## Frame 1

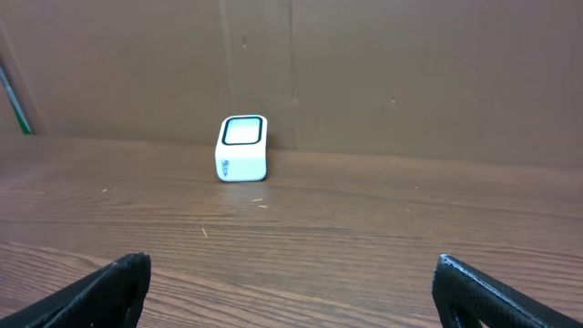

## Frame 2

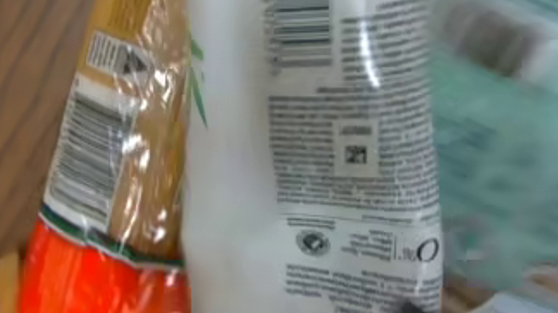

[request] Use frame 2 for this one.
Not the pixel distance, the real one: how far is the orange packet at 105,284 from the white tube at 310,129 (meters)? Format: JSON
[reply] {"answer_m": 0.084}
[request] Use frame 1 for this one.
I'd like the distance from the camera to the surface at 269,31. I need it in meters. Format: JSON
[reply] {"answer_m": 0.581}
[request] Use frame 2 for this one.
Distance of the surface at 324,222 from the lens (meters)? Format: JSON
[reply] {"answer_m": 0.137}
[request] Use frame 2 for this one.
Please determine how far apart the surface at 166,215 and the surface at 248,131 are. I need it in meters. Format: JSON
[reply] {"answer_m": 0.046}
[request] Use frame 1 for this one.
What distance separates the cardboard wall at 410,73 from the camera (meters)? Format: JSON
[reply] {"answer_m": 0.543}
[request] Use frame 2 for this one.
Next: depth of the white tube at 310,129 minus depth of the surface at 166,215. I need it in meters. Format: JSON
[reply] {"answer_m": -0.033}
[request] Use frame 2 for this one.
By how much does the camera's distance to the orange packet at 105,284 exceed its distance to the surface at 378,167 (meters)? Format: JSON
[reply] {"answer_m": 0.038}
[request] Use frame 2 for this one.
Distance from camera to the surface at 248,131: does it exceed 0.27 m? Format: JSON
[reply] {"answer": false}
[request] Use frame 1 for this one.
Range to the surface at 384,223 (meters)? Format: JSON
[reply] {"answer_m": 0.413}
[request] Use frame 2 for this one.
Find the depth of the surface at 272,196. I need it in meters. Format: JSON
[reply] {"answer_m": 0.137}
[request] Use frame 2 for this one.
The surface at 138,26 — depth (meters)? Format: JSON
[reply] {"answer_m": 0.149}
